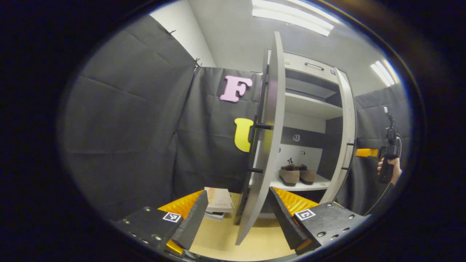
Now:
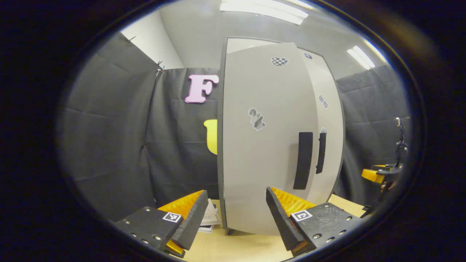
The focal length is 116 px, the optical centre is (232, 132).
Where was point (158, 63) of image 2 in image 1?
[196, 60]
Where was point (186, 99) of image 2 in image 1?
[221, 97]
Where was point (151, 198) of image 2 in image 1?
[169, 183]
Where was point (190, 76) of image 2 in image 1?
[226, 76]
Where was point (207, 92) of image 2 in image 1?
[241, 93]
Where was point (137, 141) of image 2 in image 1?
[171, 126]
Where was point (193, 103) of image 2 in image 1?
[227, 101]
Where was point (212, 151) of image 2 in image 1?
[238, 146]
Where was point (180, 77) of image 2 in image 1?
[216, 76]
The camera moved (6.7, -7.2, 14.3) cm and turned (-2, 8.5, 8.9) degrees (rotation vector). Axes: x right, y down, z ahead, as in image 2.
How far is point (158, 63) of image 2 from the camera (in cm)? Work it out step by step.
In image 1: (196, 60)
Lens distortion: too large to triangulate
Estimated depth ~ 90.7 cm
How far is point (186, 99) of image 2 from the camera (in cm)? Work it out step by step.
In image 1: (221, 97)
Lens distortion: too large to triangulate
Estimated depth ~ 92.2 cm
